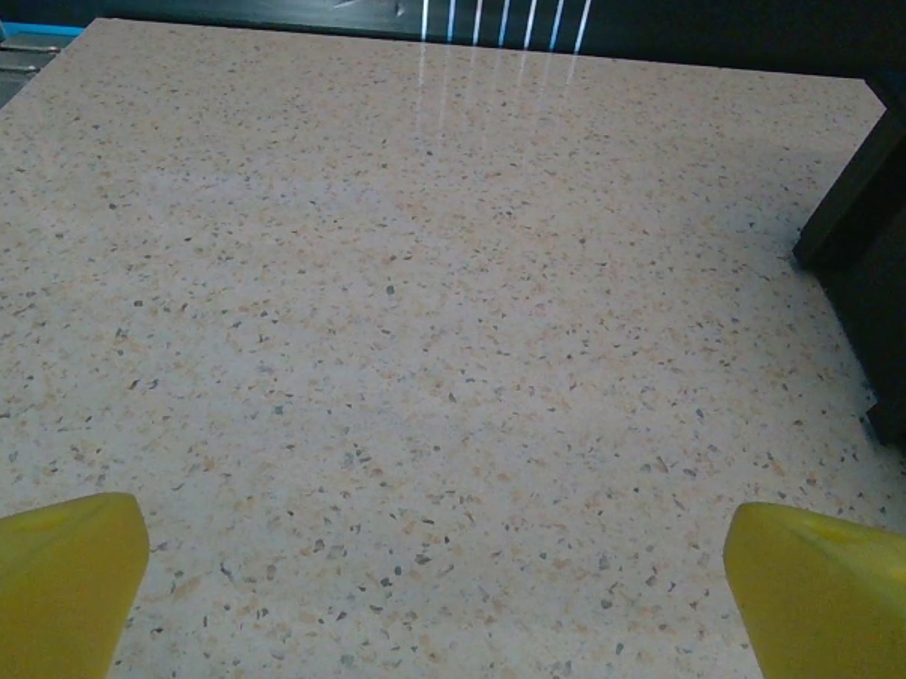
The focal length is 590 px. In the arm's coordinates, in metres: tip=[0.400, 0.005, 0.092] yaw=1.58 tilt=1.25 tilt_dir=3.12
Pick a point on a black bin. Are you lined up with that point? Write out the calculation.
Black bin: pixel (861, 229)
Going straight down, the gripper lands at: (406, 665)
Error right in the image ≈ 0.178 m
Error up in the image ≈ 0.152 m
Image right, in the arm's axes = (cos(yaw), sin(yaw)) = (cos(1.58), sin(1.58)) = (-0.009, 1.000)
Image up, in the arm's axes = (-sin(yaw), cos(yaw)) = (-1.000, -0.009)
Move = error right × image right + error up × image up = 0.178 × (-0.009, 1.000) + 0.152 × (-1.000, -0.009) = (-0.154, 0.177) m
New position = tip + move = (0.400, 0.005) + (-0.154, 0.177) = (0.246, 0.182) m
Distance to move = √((-0.154)² + 0.177²) = 0.235 m
Lined up (within 0.02 m)? 0.235 ≥ 0.02, so no
